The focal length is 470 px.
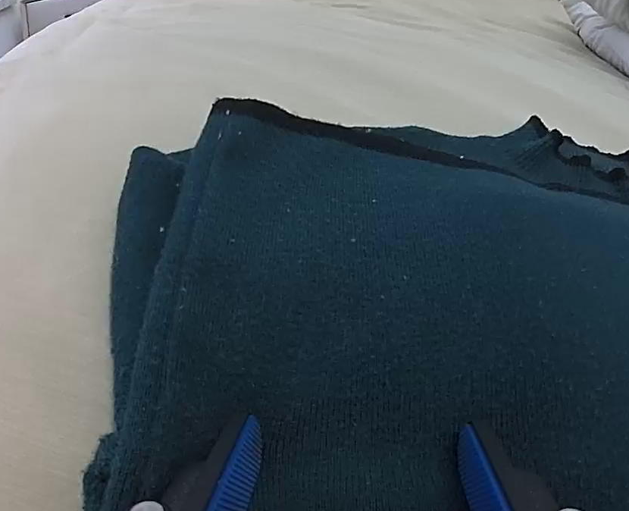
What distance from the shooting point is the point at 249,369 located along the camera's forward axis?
0.380 feet

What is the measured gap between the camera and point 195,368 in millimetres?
114

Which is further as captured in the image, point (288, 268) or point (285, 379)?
point (288, 268)

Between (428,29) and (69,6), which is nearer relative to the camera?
(428,29)

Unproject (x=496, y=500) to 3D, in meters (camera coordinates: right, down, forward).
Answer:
(0.034, 0.046, 0.074)

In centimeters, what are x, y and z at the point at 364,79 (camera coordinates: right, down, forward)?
(3.4, -12.7, 31.7)

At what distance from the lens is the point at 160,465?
0.095 metres

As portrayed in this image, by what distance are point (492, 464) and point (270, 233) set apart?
9.8cm

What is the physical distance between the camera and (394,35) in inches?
17.41

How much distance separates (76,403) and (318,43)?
0.361 metres

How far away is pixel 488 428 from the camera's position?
0.323ft

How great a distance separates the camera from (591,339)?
0.413ft

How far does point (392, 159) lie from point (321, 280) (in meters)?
0.082

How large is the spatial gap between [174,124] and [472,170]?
15.6cm

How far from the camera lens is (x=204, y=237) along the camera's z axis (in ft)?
0.482

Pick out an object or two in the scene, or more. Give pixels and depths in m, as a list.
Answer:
- dark teal knit sweater [471, 300]: 0.137 m

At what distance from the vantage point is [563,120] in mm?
321

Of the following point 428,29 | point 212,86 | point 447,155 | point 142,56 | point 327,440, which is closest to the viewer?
point 327,440
